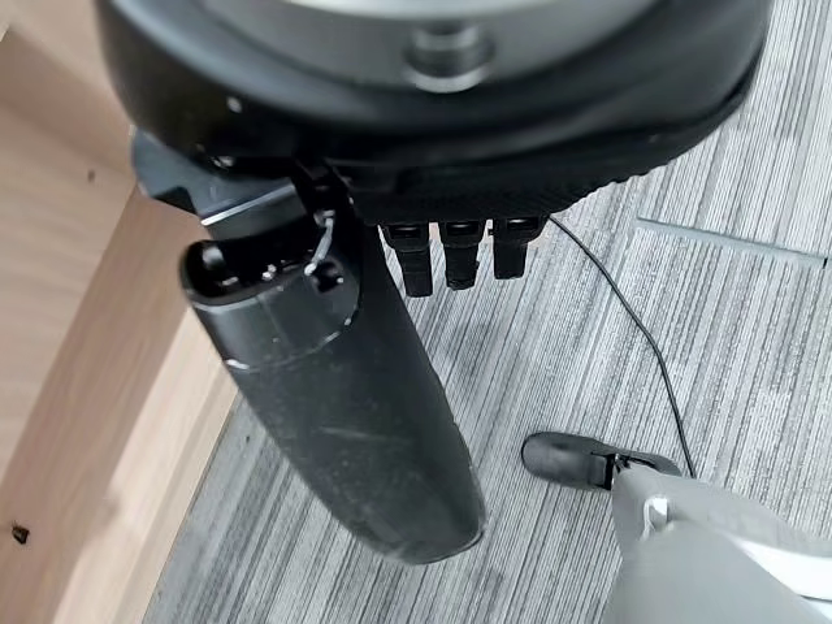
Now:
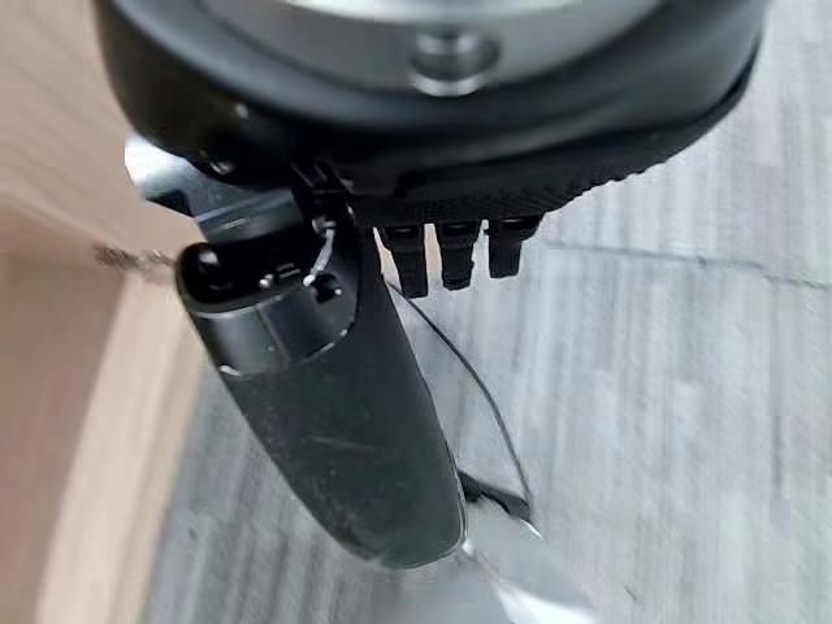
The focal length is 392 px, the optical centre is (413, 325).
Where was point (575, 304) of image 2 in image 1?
[658, 288]
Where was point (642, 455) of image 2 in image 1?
[705, 460]
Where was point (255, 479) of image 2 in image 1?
hidden
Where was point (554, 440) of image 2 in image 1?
[606, 424]
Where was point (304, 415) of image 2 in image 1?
on the gripper
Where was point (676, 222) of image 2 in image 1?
[799, 212]
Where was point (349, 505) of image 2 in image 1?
on the gripper
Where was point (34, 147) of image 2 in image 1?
hidden
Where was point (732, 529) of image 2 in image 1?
hidden
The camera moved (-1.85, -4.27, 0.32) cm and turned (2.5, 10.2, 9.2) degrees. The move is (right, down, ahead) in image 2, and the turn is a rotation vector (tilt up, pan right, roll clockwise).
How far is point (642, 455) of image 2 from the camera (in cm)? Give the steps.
Match in image 1: (705, 460)
Lens distortion: small
Without the rotation = (705, 460) rotated by (-2.5, -10.2, -9.2) degrees = (628, 425)
Parallax in y = 425 − 455 = -30 px
Pixels from centre = 425 − 325 = 100 px
Depth = (focal length × move down − pixels from centre × move ahead) ÷ parallax = (392 × (-4.27) − 100 × 0.32) ÷ (-30) = (-1673.84 − 32) ÷ (-30) = -1705.84 ÷ (-30) = 56.9 cm
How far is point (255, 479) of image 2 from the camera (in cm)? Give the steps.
Match in image 1: hidden, so can't triangulate
Depth ≈ 61.6 cm
